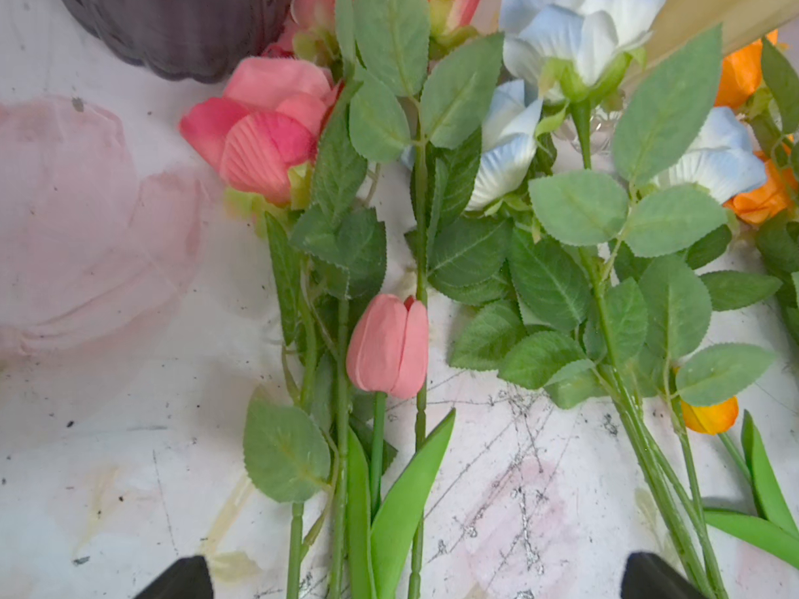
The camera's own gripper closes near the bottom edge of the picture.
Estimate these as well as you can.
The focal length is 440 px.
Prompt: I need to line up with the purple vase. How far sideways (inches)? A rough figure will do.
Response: Left 4 in

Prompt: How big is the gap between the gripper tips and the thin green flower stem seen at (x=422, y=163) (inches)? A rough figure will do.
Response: Roughly 7 in

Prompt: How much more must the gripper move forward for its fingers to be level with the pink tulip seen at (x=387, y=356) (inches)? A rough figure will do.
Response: Roughly 4 in

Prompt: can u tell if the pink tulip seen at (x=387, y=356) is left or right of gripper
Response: Left

